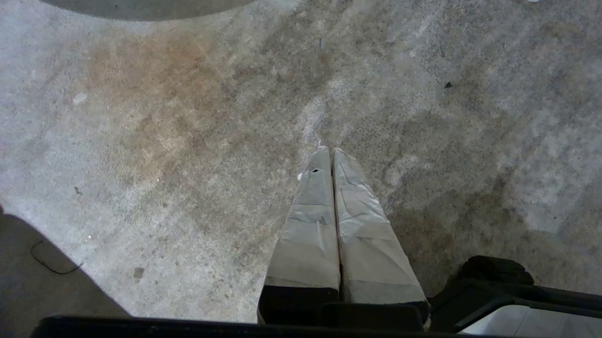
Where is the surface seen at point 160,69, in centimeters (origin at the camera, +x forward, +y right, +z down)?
(56.3, -26.1, -19.6)

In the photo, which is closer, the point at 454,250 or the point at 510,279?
the point at 510,279

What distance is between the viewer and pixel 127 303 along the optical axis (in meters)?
0.57

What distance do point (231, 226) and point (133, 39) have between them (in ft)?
1.30

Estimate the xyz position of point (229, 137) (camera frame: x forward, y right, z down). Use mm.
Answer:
(566, -132, -70)

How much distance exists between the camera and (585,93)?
56.7cm

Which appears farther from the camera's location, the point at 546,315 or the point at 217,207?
the point at 217,207

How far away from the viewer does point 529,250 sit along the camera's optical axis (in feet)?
1.88

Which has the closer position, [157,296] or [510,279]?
[510,279]

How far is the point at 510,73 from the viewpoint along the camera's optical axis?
1.854ft

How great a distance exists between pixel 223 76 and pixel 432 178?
43.5 cm

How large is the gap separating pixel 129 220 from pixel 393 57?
1.901 ft

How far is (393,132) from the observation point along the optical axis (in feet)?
1.86

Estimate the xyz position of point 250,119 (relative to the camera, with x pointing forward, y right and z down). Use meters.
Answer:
(0.566, -0.092, -0.103)

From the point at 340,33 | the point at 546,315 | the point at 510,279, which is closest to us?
the point at 546,315

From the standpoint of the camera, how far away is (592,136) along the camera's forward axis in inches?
22.38

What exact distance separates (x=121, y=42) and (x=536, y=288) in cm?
75.6

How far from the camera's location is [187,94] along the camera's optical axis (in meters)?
0.56

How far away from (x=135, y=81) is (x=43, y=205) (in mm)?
289

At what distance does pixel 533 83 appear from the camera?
566 mm

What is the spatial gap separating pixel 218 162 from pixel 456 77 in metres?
0.47

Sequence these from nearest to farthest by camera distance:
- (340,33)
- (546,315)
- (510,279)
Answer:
(546,315) → (510,279) → (340,33)

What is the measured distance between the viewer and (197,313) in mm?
569
